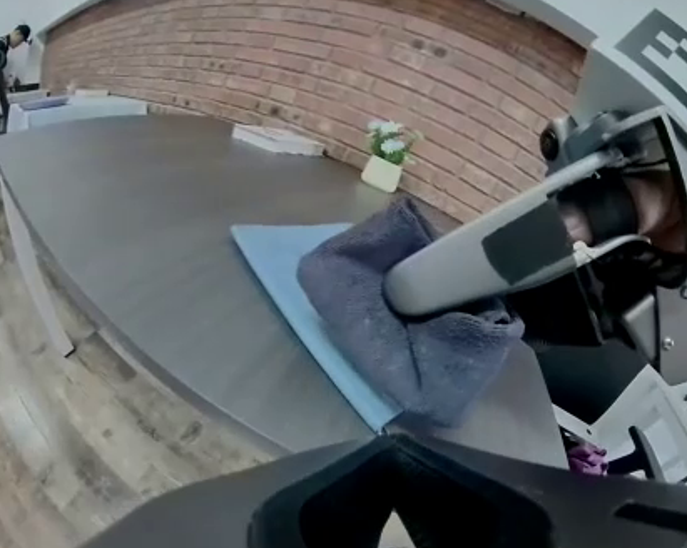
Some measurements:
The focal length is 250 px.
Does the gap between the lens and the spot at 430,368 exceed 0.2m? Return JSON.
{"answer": false}
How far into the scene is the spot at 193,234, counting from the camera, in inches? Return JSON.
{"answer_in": 8.8}
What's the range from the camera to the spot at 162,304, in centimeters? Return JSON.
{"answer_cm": 14.9}
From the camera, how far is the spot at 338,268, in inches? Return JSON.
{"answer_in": 4.8}
